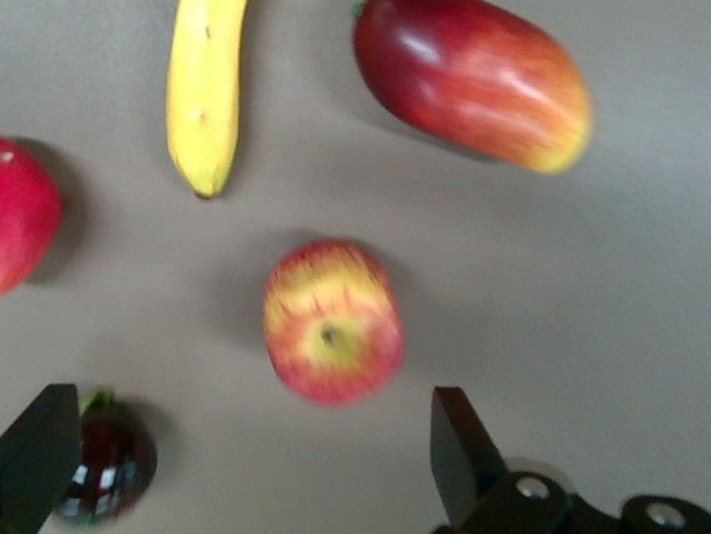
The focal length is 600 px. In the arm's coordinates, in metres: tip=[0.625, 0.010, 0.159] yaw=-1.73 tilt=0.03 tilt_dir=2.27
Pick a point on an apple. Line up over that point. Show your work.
Apple: at (334, 333)
Going straight down, the gripper lands at: (275, 302)
Gap right in the image ≈ 0.026 m
Gap up in the image ≈ -0.013 m
Image right, in the arm's axes = (cos(yaw), sin(yaw)) = (cos(-1.73), sin(-1.73)) = (-0.159, -0.987)
Image up, in the arm's axes = (-sin(yaw), cos(yaw)) = (0.987, -0.159)
Move = gap right × image right + gap up × image up = 0.026 × (-0.159, -0.987) + (-0.013) × (0.987, -0.159) = (-0.017, -0.024) m
New position = tip + move = (0.625, 0.010) + (-0.017, -0.024) = (0.608, -0.014) m
Length of the move = √((-0.017)² + (-0.024)²) = 0.029 m
Lined up to begin with (within 0.02 m)? 0.029 ≥ 0.02, so no
